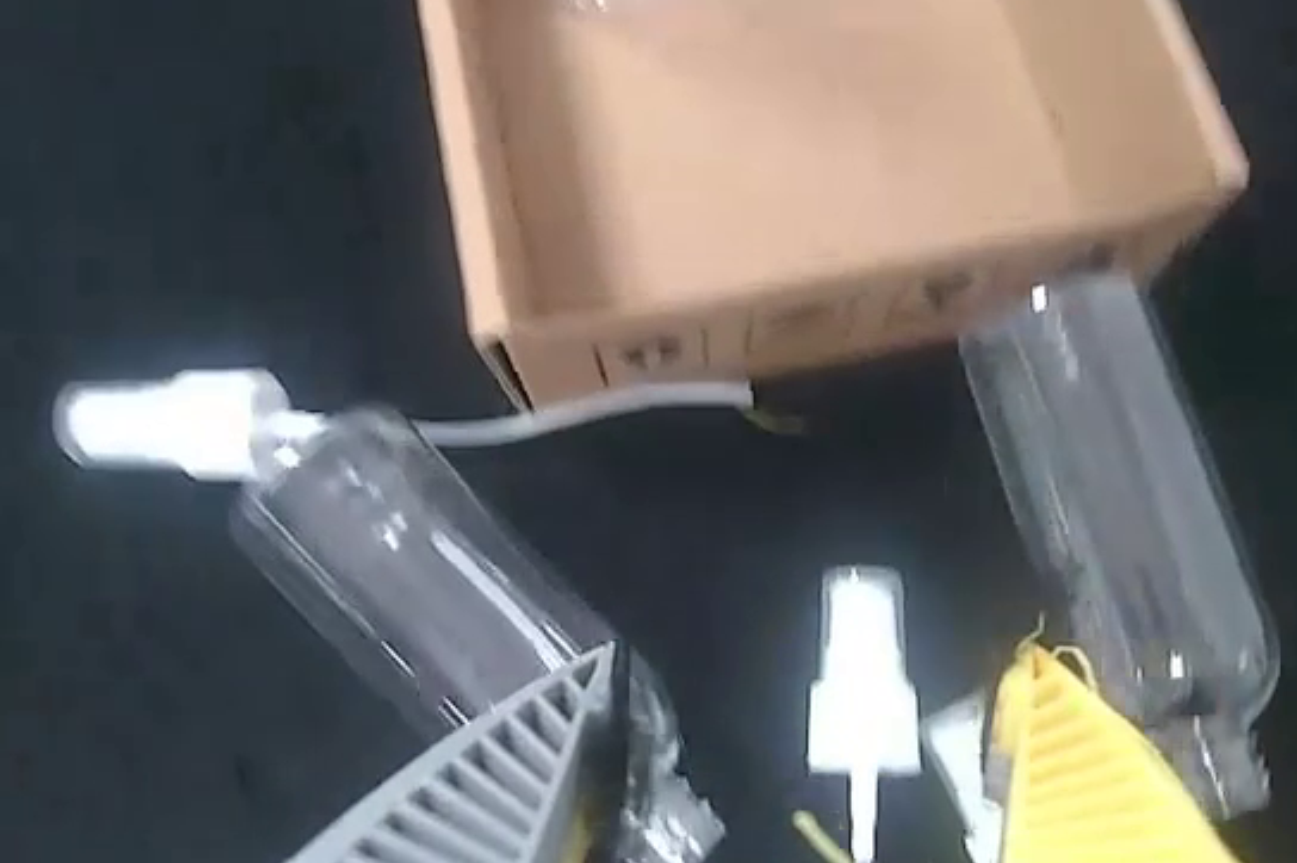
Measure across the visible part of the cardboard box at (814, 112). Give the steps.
True size ≈ 16.1 cm
Opposite edges: (444, 165), (1200, 57)
Apparent size = √((1200 - 444)² + (165 - 57)²) = 764 px
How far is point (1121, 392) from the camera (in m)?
0.220
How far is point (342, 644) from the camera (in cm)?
22.2
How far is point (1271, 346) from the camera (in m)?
0.261
